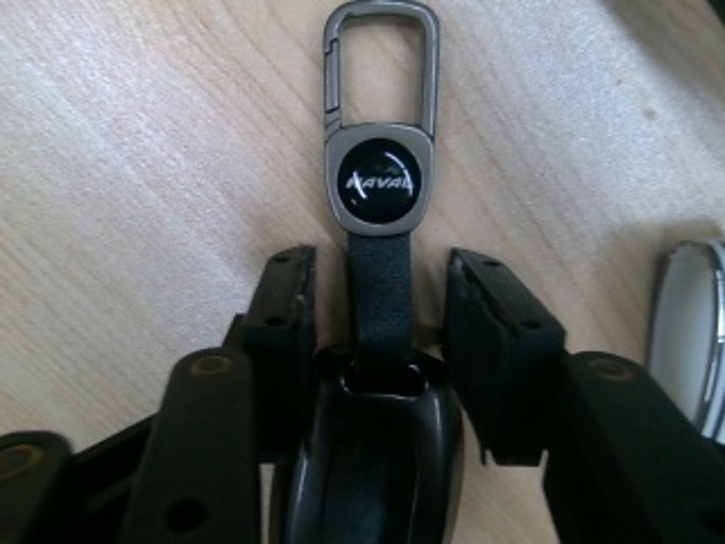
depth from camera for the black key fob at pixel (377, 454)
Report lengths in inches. I'd estimate 3 in.
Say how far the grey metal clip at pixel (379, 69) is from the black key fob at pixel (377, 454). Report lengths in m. It's about 0.07 m.
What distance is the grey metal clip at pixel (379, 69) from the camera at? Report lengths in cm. The depth is 9 cm.
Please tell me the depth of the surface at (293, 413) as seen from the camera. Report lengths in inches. I'd say 3 in.
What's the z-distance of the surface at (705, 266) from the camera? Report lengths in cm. Estimated at 9 cm.
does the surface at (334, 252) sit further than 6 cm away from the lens Yep.
